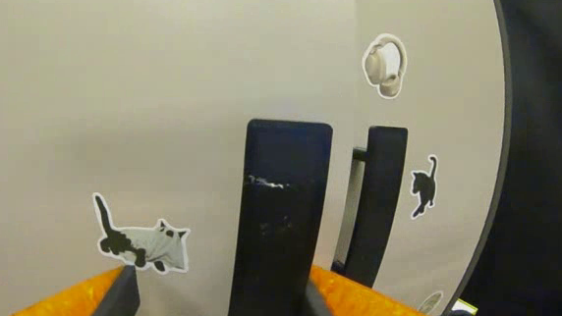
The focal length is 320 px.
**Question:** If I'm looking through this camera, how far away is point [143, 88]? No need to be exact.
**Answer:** I'd say 14 centimeters.

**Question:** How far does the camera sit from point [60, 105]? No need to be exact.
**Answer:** About 13 centimeters from the camera.

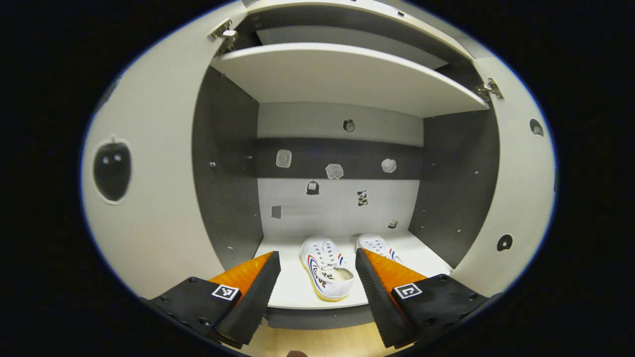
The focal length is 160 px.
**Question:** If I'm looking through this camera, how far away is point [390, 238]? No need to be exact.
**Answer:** I'd say 44 centimeters.

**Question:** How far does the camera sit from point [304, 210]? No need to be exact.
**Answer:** About 45 centimeters from the camera.

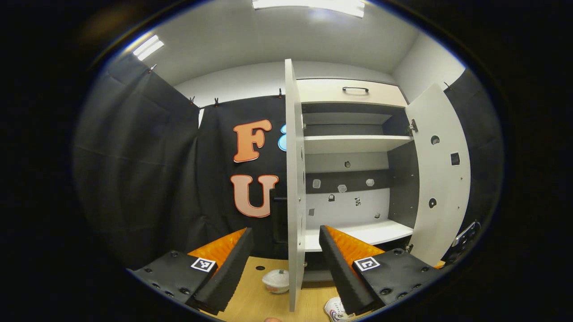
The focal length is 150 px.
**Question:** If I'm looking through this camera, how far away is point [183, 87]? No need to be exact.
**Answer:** I'd say 193 centimeters.

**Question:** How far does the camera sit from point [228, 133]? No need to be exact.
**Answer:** About 94 centimeters from the camera.

